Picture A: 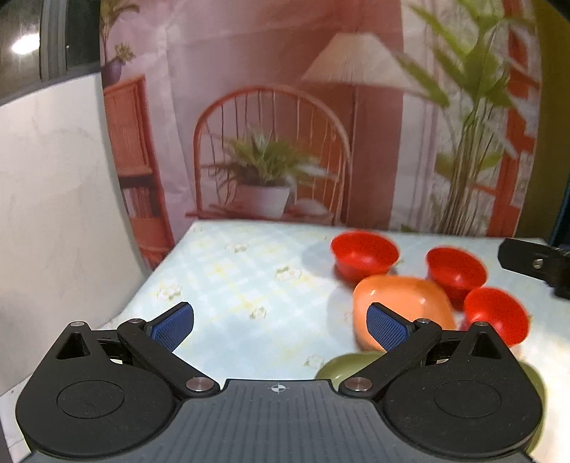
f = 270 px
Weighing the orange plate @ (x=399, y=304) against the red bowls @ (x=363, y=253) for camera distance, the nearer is the orange plate.
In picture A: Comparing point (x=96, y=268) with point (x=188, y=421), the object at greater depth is point (x=96, y=268).
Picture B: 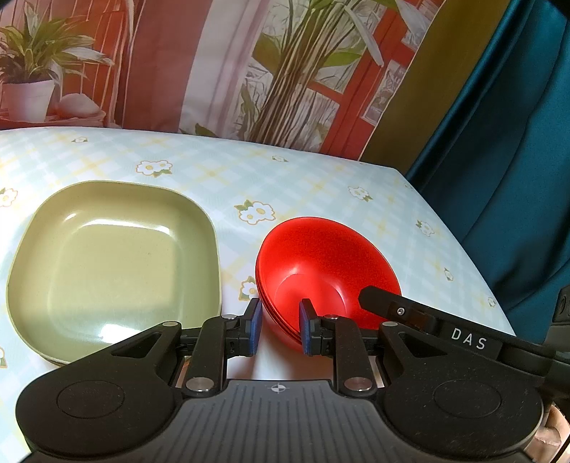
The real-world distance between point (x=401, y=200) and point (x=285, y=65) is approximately 30cm.
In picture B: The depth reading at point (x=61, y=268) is 14cm.
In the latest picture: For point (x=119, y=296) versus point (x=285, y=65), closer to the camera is point (x=119, y=296).
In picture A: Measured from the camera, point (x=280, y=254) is 47cm away.
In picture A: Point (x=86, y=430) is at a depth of 3cm.
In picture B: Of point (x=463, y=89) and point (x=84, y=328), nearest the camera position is point (x=84, y=328).
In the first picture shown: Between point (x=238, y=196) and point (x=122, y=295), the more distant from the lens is point (x=122, y=295).
